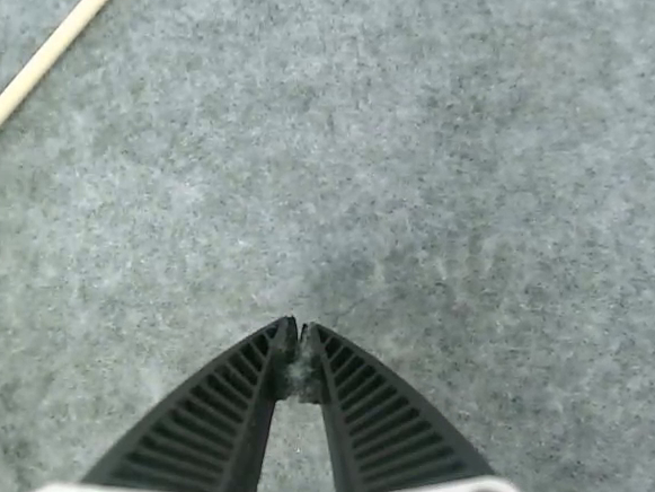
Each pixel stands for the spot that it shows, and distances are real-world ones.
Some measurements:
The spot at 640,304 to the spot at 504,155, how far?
around 6.3 cm
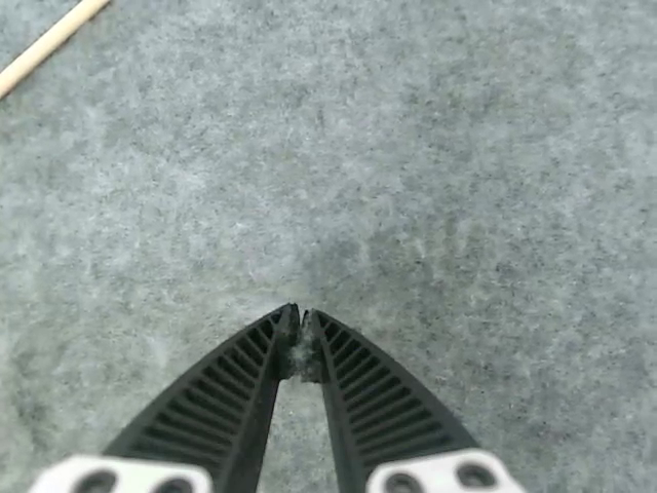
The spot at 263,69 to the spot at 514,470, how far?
around 16.6 cm
